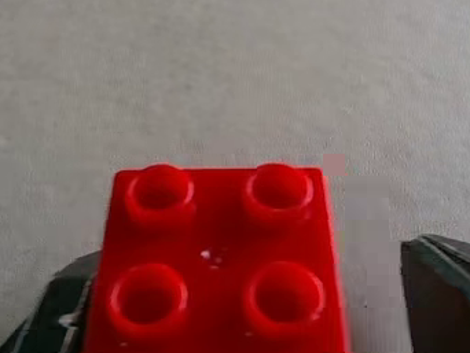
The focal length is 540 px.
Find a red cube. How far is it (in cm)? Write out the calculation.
Location: (217, 352)
Opposite edges: (91, 308), (344, 308)
Size in the image = 344 - 91 = 253 px
Real size ≈ 3.3 cm
Distance = focal length * real size / size in the image = 540 * 3.3 / 253 = 7.0 cm
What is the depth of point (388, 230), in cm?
11.1
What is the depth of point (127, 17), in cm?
14.8
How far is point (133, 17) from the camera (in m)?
0.148
